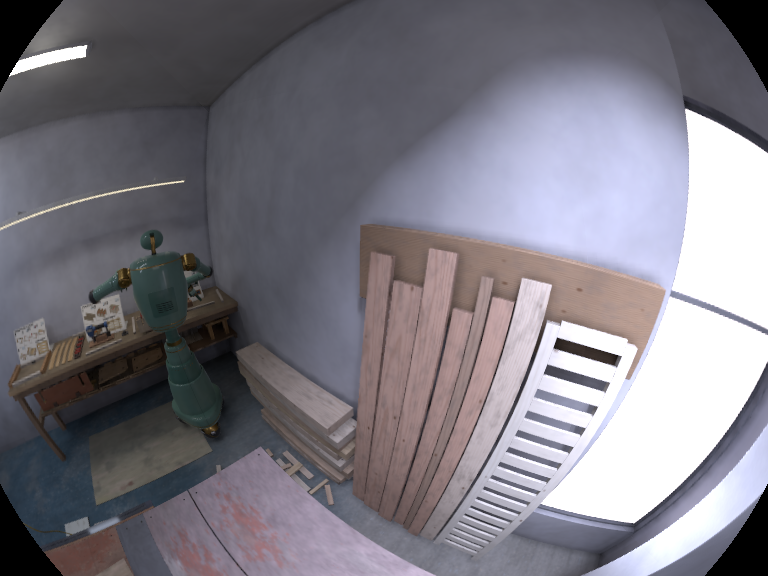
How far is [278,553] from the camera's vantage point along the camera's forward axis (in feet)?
1.40

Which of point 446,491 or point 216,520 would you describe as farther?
point 446,491

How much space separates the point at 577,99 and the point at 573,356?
709 millimetres

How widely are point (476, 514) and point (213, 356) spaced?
2898mm

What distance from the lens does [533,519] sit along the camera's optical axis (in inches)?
32.44

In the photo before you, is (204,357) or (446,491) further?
(204,357)

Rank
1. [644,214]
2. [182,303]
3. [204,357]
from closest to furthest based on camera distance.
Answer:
1. [644,214]
2. [182,303]
3. [204,357]

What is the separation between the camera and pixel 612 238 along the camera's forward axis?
49.7cm

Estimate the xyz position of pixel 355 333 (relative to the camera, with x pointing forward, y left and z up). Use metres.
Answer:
(1.182, 0.132, -0.210)

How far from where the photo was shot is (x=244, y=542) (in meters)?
0.43

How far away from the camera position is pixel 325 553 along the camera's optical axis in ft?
1.50

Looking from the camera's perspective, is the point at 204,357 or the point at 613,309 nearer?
the point at 613,309

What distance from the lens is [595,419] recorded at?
512 millimetres

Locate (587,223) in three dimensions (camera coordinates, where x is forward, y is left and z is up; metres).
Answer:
(0.533, -0.546, 0.173)

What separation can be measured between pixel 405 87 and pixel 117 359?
3017mm

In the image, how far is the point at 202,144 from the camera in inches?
71.18

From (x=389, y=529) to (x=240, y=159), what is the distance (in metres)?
2.56

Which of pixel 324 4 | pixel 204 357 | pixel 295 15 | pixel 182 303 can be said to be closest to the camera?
pixel 324 4

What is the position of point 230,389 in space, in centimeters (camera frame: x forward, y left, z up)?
(206.4, 147.5, -97.5)

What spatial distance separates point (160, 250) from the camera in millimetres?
1770

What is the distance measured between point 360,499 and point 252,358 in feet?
3.95

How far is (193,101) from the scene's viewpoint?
1.47 m

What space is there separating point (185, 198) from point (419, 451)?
270.0cm
